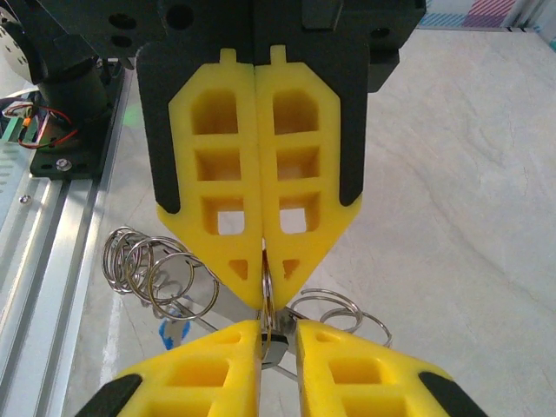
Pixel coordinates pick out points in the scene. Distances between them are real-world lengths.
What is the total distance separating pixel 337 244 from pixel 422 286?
0.289 feet

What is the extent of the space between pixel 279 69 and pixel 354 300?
26.7 centimetres

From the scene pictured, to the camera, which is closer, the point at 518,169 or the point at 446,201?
the point at 446,201

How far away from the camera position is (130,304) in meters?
0.289

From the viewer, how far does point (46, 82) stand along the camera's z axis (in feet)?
1.100

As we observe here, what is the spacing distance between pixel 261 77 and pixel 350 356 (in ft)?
0.208

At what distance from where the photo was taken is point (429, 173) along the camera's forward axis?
0.404 m

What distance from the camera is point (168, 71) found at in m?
0.076

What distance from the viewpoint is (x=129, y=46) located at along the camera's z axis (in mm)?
96

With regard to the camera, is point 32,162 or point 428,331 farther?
point 32,162

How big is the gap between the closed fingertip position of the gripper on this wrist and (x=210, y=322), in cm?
20.7

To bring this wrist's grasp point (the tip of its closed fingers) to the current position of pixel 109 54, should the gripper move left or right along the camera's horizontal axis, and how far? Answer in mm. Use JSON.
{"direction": "left", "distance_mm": 50}

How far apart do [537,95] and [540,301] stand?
35.8 cm

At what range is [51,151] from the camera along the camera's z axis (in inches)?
14.25

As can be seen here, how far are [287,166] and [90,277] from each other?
0.904 ft

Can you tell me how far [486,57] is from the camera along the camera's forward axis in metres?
0.566

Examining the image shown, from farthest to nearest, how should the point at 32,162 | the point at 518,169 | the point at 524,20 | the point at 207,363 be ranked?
the point at 524,20
the point at 518,169
the point at 32,162
the point at 207,363

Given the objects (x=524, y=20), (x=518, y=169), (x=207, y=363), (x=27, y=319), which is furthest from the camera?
(x=524, y=20)

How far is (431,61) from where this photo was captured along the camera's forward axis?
1.788 feet

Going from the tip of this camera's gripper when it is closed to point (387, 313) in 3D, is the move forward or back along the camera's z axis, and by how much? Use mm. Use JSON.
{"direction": "forward", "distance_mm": 210}

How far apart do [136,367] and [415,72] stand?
570 mm

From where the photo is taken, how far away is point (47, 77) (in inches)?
12.73

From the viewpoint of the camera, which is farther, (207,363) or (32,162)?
(32,162)

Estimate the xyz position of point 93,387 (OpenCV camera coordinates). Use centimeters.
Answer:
(-13.4, 13.3, 25.2)

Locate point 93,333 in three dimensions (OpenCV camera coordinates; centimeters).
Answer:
(-14.6, 10.0, 27.3)

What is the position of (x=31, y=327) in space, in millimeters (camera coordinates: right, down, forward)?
(-194, 94, 271)

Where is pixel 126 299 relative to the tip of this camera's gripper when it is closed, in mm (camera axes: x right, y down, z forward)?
(-128, 42, 198)
